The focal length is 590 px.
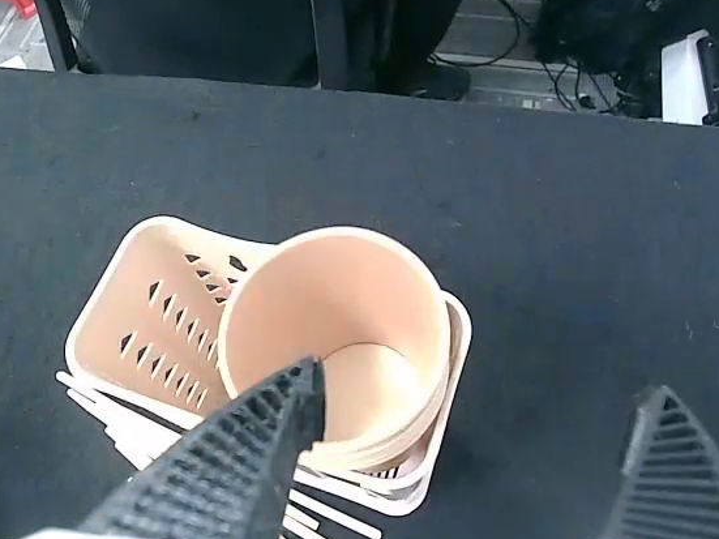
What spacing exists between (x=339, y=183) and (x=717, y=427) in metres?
0.300

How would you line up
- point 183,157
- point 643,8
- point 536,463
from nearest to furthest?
point 536,463 < point 183,157 < point 643,8

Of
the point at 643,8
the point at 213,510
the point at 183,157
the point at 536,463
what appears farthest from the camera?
the point at 643,8

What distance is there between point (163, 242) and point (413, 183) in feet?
0.732

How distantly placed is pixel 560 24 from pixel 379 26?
57.7 centimetres

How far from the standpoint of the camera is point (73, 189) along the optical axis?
1.591 ft

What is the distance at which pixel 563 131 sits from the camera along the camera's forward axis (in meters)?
0.444

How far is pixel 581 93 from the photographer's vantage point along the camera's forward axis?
1298 millimetres

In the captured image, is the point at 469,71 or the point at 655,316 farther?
the point at 469,71

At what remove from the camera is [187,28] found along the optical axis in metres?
0.752

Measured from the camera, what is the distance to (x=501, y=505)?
0.339 meters

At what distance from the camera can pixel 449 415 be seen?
0.365 metres

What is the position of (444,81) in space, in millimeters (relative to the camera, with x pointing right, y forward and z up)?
(187, 1301, 413)

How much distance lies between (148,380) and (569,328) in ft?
0.841

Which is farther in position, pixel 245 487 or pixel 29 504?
pixel 29 504

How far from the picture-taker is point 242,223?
449mm

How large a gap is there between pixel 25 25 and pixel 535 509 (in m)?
1.695

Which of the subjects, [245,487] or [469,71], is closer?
[245,487]

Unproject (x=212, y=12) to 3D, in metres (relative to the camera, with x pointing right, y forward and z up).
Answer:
(-0.177, 0.728, 0.310)

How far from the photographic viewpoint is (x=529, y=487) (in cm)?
34.1

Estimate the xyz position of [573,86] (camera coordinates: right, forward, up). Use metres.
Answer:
(0.477, 1.308, 0.407)

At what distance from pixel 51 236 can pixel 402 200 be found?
273 millimetres

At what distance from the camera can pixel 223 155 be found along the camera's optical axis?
0.479 metres
